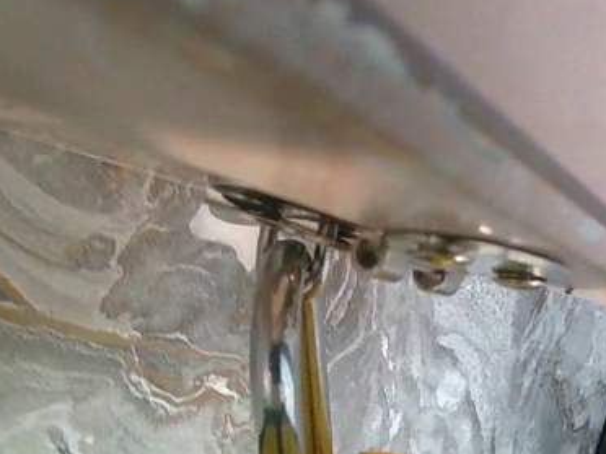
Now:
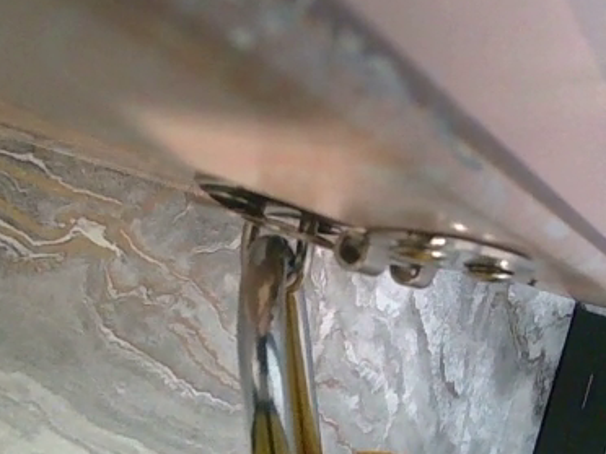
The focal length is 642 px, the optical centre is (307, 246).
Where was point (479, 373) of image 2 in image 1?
[527, 448]
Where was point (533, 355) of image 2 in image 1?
[578, 425]
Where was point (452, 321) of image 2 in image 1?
[503, 406]
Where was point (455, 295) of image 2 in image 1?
[506, 382]
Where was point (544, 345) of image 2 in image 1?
[589, 414]
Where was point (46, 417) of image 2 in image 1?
out of view
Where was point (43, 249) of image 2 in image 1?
[184, 404]
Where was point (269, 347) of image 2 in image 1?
moved
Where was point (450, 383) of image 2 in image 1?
out of view
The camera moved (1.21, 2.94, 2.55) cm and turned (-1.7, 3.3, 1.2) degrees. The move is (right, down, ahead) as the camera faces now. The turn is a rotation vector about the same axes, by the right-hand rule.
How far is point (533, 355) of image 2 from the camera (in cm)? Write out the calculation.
Match in image 1: (578, 425)
Lens distortion: small
Corrected for the turn = (578, 425) rotated by (1.7, -3.3, -1.2) degrees = (537, 396)
Disparity in y = 396 - 355 = 41 px
Pixels from centre = 396 - 246 = 150 px
Depth = (focal length * move down - pixels from centre * move ahead) / disparity = (642 * 2.94 - 150 * 2.55) / 41 = (1887.48 - 382.5) / 41 = 1504.98 / 41 = 36.7 cm
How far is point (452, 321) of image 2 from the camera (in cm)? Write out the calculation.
Match in image 1: (503, 406)
Lens distortion: small
Corrected for the turn = (503, 406) rotated by (1.7, -3.3, -1.2) degrees = (465, 380)
Disparity in y = 380 - 321 = 59 px
Pixels from centre = 380 - 246 = 134 px
Depth = (focal length * move down - pixels from centre * move ahead) / disparity = (642 * 2.94 - 134 * 2.55) / 59 = (1887.48 - 341.7) / 59 = 1545.78 / 59 = 26.2 cm
